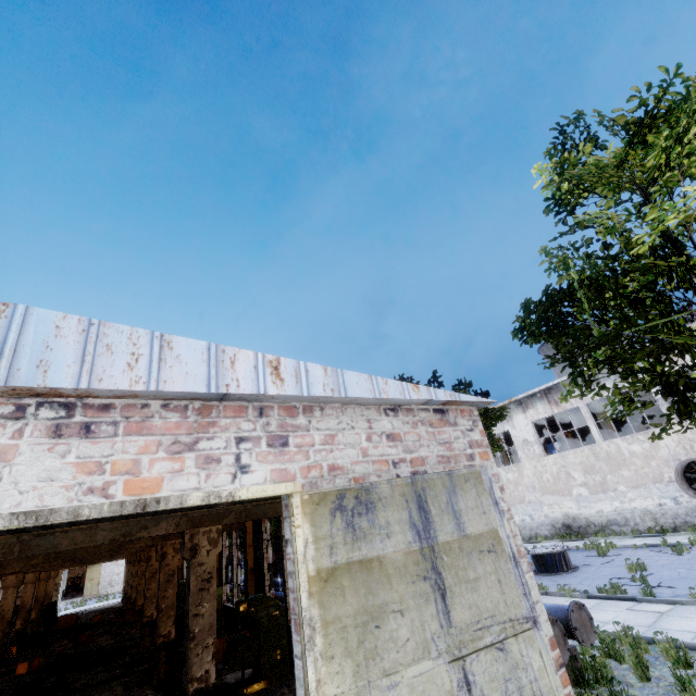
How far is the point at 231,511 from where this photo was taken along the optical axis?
8789 mm

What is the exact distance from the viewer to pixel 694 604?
9477 millimetres

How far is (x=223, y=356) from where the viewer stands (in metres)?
3.83

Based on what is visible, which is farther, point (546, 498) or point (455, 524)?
point (546, 498)

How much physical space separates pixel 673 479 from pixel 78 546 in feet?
88.6

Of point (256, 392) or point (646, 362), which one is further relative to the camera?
point (646, 362)

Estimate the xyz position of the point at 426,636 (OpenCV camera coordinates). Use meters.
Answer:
(0.80, 2.92, 3.52)

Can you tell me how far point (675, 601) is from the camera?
32.1 ft

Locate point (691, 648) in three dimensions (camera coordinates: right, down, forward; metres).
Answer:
(7.23, 6.33, 7.33)

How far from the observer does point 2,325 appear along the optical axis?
9.64 feet

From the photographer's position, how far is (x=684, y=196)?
586 centimetres

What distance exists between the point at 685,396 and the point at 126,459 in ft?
26.7

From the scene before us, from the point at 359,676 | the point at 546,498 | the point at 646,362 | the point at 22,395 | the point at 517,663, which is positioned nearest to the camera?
the point at 22,395

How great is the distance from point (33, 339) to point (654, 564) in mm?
20700

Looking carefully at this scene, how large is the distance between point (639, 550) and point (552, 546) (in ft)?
13.8

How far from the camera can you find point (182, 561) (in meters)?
26.9

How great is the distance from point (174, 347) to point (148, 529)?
647cm

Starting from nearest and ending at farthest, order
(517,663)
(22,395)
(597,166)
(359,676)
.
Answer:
(22,395) → (359,676) → (517,663) → (597,166)

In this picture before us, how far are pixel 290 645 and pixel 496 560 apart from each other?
9.51m

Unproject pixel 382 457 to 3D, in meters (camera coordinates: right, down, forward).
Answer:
(0.45, 1.44, 4.58)

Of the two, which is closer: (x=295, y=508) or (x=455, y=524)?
(x=295, y=508)

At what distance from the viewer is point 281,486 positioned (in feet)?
12.2

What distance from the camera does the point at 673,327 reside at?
19.2 feet
